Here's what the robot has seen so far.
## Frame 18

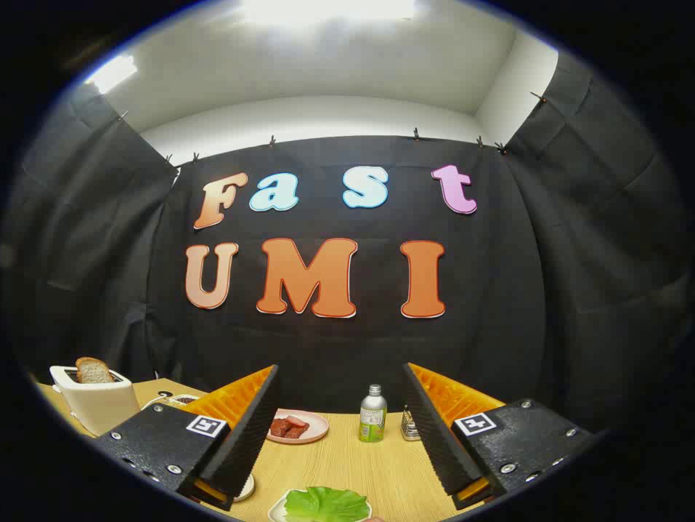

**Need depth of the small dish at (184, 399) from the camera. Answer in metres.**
Approximately 0.498 meters.

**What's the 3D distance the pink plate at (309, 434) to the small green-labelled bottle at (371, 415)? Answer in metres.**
Approximately 0.197 meters.

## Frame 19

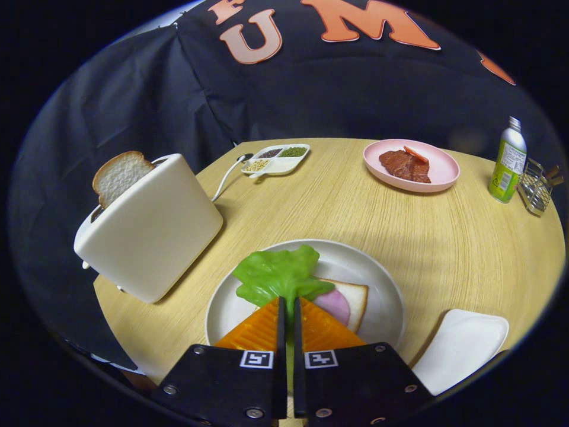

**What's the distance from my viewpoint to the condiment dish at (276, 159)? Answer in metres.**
Approximately 0.466 meters.

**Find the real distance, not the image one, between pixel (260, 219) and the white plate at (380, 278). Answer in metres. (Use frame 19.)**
Approximately 0.222 meters.

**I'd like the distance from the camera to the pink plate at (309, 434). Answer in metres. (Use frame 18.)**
Approximately 0.449 meters.

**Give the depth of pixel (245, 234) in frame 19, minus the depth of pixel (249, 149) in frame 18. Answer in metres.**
-0.899 meters.

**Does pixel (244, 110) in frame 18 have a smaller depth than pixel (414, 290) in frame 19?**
No.

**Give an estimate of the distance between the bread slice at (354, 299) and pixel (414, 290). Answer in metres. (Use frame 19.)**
Approximately 0.079 meters.

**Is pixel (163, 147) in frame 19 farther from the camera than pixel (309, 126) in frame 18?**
No.

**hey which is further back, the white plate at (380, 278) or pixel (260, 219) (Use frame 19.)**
Pixel (260, 219).

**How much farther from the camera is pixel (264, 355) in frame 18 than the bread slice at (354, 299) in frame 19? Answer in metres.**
0.610 meters.

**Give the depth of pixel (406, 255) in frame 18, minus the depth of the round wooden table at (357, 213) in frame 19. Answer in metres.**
0.591 meters.

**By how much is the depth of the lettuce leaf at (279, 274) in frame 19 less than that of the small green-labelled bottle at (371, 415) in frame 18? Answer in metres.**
0.253 meters.

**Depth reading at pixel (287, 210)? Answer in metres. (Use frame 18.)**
Approximately 0.989 meters.

